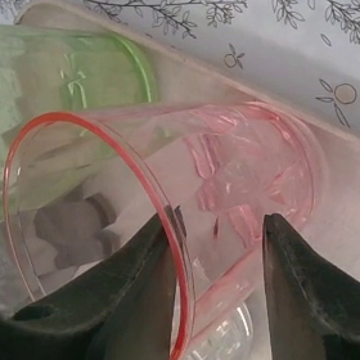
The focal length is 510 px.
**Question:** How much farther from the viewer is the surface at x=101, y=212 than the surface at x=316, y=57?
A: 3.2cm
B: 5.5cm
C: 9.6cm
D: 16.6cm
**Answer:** C

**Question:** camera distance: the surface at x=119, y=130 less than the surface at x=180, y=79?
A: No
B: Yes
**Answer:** B

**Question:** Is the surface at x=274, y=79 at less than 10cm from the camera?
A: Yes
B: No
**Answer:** B

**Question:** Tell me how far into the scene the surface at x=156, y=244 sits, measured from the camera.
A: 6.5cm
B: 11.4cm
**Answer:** B

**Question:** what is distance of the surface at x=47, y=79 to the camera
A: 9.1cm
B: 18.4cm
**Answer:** B

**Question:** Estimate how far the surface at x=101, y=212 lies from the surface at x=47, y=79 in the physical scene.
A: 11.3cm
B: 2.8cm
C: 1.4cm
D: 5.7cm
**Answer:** A

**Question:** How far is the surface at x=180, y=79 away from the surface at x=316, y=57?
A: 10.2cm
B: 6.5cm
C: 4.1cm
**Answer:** B

